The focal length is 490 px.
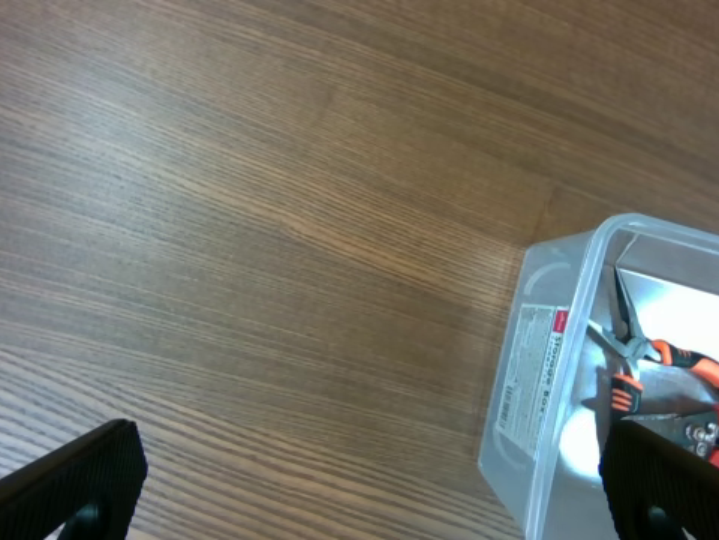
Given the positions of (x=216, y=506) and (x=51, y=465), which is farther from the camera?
(x=216, y=506)

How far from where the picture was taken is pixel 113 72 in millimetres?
297

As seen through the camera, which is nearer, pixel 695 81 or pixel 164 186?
pixel 164 186

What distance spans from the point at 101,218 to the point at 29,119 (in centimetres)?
7.0

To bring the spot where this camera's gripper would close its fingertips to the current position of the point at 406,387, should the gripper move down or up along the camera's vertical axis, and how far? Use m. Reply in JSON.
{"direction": "down", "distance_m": 0.044}

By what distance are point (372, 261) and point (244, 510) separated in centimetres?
17.7

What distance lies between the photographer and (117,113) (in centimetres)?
29.7

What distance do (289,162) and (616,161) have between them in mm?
231

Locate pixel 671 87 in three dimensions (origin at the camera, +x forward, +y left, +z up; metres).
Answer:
(0.348, -0.231, 0.135)

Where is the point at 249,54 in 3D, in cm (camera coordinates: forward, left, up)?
(30.8, 6.9, 13.5)

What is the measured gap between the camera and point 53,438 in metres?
0.292

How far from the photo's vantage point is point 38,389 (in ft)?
0.954

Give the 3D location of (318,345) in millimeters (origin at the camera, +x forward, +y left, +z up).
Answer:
(313, 26, -48)

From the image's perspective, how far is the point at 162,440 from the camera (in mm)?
300

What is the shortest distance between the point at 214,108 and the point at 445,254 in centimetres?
17.3

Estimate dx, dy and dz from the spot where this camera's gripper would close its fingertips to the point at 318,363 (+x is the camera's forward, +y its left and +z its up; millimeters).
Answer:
(218, 29, -26)

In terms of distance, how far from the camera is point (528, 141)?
333 millimetres

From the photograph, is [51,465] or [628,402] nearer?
[51,465]

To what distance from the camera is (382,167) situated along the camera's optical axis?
1.046ft

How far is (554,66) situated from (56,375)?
1.247 ft

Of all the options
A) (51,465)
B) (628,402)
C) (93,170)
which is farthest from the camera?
(628,402)

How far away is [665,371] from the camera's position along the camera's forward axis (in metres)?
0.345

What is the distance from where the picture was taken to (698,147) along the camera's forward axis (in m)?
0.351

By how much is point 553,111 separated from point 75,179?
1.026ft

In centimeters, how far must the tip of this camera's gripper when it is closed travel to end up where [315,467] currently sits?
23.9

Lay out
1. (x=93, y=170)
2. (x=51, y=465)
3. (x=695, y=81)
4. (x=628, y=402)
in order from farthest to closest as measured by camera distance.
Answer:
(x=695, y=81)
(x=628, y=402)
(x=93, y=170)
(x=51, y=465)

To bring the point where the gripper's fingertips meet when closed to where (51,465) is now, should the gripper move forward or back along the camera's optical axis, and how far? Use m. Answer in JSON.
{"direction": "back", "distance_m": 0.021}
